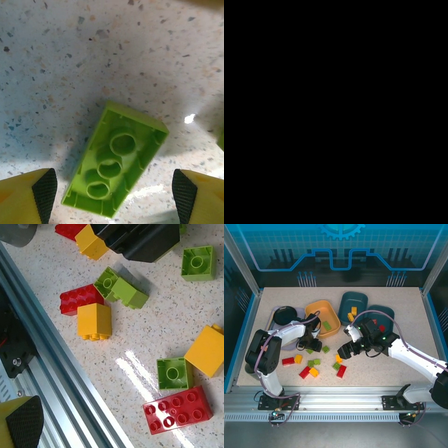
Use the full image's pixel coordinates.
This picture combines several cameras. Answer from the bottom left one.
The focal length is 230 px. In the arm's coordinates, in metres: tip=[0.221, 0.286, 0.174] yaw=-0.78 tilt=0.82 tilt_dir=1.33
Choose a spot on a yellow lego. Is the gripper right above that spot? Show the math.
Yellow lego: pixel (211, 350)
Where the gripper would land: (216, 386)
Offset right in the picture: about 0.005 m, ignoring height (the point only appears left of the landing spot because of the viewpoint)
Offset up in the picture: about 0.033 m
Picture right, in the arm's axes = (cos(yaw), sin(yaw)) = (cos(-0.78), sin(-0.78)) = (0.711, -0.703)
Picture up, in the arm's axes = (-sin(yaw), cos(yaw)) = (0.703, 0.711)
Move = offset right * picture right + offset up * picture up = 0.005 * (0.711, -0.703) + 0.033 * (0.703, 0.711) = (0.027, 0.020) m
Goal = tip + move = (0.221, 0.286) + (0.027, 0.020) = (0.248, 0.306) m
Length of the move = sqrt(0.027^2 + 0.020^2) = 0.034 m
Lined up (within 0.02 m)? 0.034 >= 0.02, so no
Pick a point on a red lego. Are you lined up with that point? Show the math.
Red lego: pixel (177, 409)
Where the gripper would land: (216, 386)
Offset right in the picture: about -0.035 m
Offset up in the picture: about -0.022 m
Picture right, in the arm's axes = (cos(yaw), sin(yaw)) = (cos(-0.78), sin(-0.78)) = (0.711, -0.703)
Picture up, in the arm's axes = (-sin(yaw), cos(yaw)) = (0.703, 0.711)
Move = offset right * picture right + offset up * picture up = -0.035 * (0.711, -0.703) + (-0.022) * (0.703, 0.711) = (-0.040, 0.009) m
Goal = tip + move = (0.221, 0.286) + (-0.040, 0.009) = (0.181, 0.295) m
Length of the move = sqrt((-0.040)^2 + 0.009^2) = 0.041 m
Lined up (within 0.02 m)? 0.041 >= 0.02, so no
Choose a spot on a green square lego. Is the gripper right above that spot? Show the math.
Green square lego: pixel (174, 373)
Where the gripper would land: (216, 386)
Offset right in the picture: about -0.037 m
Offset up in the picture: about 0.014 m
Picture right, in the arm's axes = (cos(yaw), sin(yaw)) = (cos(-0.78), sin(-0.78)) = (0.711, -0.703)
Picture up, in the arm's axes = (-sin(yaw), cos(yaw)) = (0.703, 0.711)
Move = offset right * picture right + offset up * picture up = -0.037 * (0.711, -0.703) + 0.014 * (0.703, 0.711) = (-0.016, 0.036) m
Goal = tip + move = (0.221, 0.286) + (-0.016, 0.036) = (0.205, 0.322) m
Length of the move = sqrt((-0.016)^2 + 0.036^2) = 0.039 m
Lined up (within 0.02 m)? 0.039 >= 0.02, so no
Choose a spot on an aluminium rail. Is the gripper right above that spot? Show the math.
Aluminium rail: pixel (62, 372)
Where the gripper would land: (216, 386)
Offset right in the picture: about -0.218 m
Offset up in the picture: about 0.015 m
Picture right, in the arm's axes = (cos(yaw), sin(yaw)) = (cos(-0.78), sin(-0.78)) = (0.711, -0.703)
Picture up, in the arm's axes = (-sin(yaw), cos(yaw)) = (0.703, 0.711)
Move = offset right * picture right + offset up * picture up = -0.218 * (0.711, -0.703) + 0.015 * (0.703, 0.711) = (-0.144, 0.164) m
Goal = tip + move = (0.221, 0.286) + (-0.144, 0.164) = (0.077, 0.450) m
Length of the move = sqrt((-0.144)^2 + 0.164^2) = 0.218 m
Lined up (within 0.02 m)? 0.218 >= 0.02, so no
